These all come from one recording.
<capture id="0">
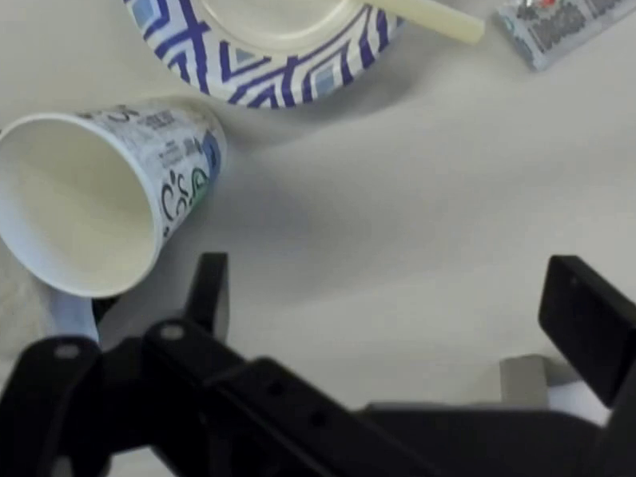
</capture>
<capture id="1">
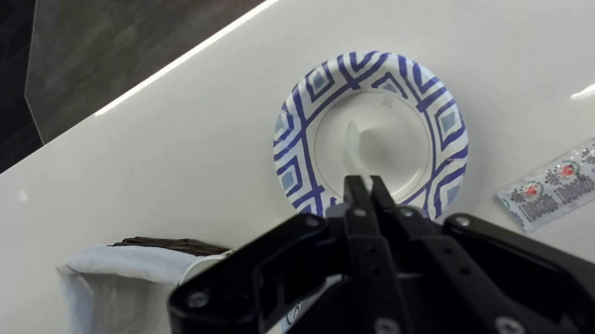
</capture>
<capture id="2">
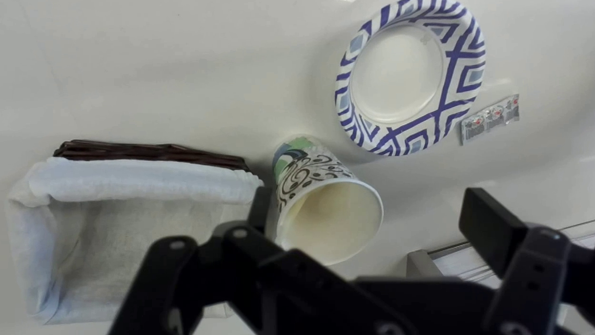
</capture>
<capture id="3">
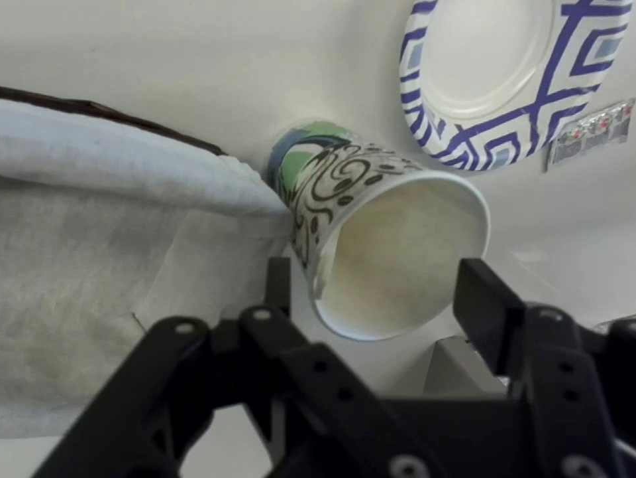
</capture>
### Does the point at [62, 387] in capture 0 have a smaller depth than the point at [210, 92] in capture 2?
yes

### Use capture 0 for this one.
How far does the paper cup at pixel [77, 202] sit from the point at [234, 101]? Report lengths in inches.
3.7 inches

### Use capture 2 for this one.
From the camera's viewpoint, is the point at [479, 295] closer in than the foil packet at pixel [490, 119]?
yes

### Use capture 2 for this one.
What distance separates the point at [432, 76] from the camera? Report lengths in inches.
14.1 inches

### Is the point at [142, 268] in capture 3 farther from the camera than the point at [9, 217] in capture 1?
no

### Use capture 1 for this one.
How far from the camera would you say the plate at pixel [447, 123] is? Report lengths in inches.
9.2 inches

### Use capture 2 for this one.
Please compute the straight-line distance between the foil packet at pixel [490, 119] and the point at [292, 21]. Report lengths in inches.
10.0 inches

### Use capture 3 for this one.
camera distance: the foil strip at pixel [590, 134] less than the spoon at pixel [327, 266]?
no

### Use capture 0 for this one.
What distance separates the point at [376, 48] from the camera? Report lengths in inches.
10.5 inches

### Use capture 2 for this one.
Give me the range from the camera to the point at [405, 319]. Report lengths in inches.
3.1 inches

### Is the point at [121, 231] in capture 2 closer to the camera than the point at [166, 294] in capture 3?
no

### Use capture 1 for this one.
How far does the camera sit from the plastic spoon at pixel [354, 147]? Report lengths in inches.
11.2 inches

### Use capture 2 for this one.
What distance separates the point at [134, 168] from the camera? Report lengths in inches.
10.3 inches

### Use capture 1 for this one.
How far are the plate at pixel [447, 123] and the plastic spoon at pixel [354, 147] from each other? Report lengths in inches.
3.0 inches

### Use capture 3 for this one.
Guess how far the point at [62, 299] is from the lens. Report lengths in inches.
10.3 inches

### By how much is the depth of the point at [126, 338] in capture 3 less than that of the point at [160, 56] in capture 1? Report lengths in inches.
48.4 inches

